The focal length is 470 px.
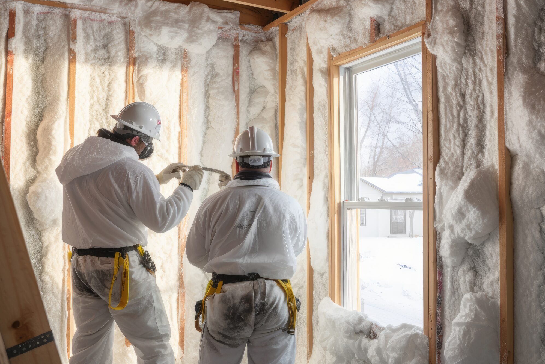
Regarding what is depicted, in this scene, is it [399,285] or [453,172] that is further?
[399,285]

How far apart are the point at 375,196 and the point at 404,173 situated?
268 mm

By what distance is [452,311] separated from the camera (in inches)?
79.6

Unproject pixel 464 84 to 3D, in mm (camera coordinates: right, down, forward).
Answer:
(829, -419, 1980)

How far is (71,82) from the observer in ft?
10.1

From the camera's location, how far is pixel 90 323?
2.43 metres

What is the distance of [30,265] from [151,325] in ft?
4.81

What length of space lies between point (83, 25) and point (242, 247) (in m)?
2.01

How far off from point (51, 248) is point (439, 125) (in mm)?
2391

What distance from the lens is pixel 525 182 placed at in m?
1.71

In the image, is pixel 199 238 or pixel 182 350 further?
pixel 182 350

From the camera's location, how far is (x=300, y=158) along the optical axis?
3.12 meters

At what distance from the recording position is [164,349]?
2423mm

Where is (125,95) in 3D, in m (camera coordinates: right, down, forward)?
(-0.98, -0.58, 3.22)

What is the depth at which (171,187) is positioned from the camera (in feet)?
10.8

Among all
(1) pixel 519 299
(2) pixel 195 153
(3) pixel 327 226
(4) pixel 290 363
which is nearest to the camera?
(1) pixel 519 299

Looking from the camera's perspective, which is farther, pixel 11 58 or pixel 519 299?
pixel 11 58

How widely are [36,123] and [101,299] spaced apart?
127 cm

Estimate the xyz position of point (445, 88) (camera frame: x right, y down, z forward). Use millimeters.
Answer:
(769, -415, 2050)

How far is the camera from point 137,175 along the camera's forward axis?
2.33 m

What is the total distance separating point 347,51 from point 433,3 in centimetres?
65

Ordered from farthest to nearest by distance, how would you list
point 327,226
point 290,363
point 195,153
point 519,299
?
1. point 195,153
2. point 327,226
3. point 290,363
4. point 519,299

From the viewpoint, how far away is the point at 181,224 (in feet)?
10.9
